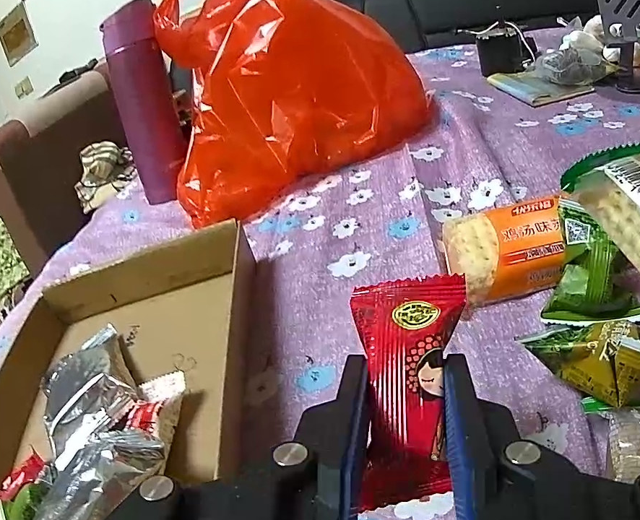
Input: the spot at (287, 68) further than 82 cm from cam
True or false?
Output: False
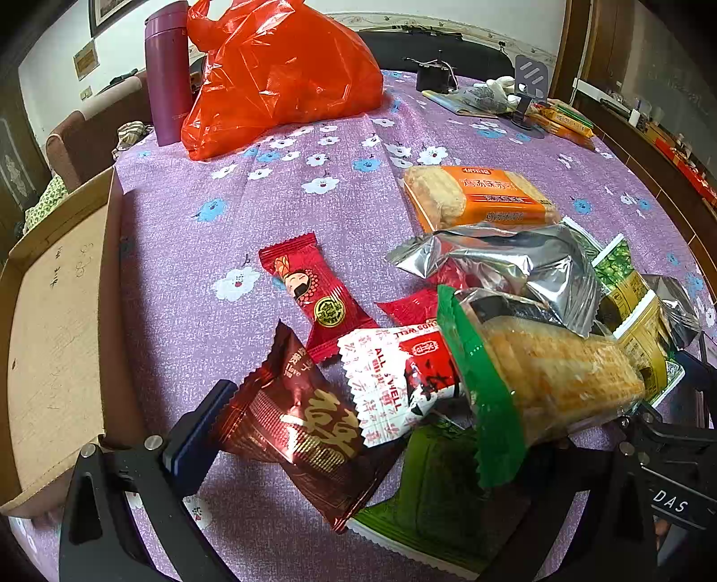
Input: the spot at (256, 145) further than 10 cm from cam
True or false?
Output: True
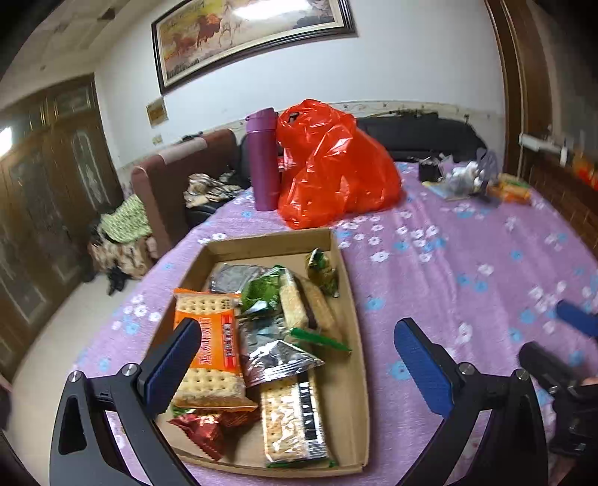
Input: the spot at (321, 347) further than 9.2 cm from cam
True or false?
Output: True
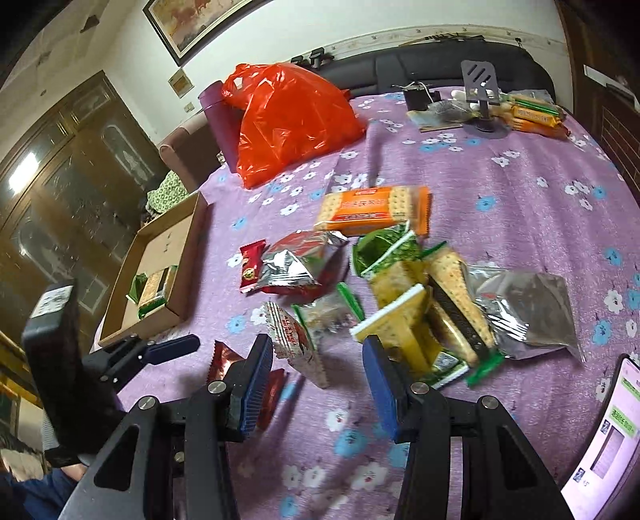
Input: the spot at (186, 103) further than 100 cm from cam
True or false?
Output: True
